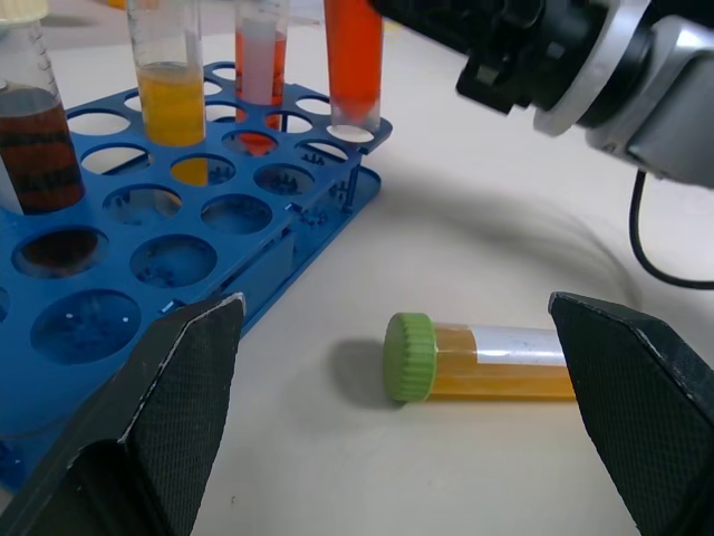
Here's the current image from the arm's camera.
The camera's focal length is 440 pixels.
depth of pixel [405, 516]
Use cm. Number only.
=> 14.3
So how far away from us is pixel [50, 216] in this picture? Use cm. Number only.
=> 16.6
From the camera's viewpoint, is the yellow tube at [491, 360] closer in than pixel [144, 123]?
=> yes
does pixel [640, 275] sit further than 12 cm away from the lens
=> yes
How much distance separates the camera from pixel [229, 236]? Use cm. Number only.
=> 17.1
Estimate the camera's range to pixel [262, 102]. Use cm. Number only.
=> 26.6
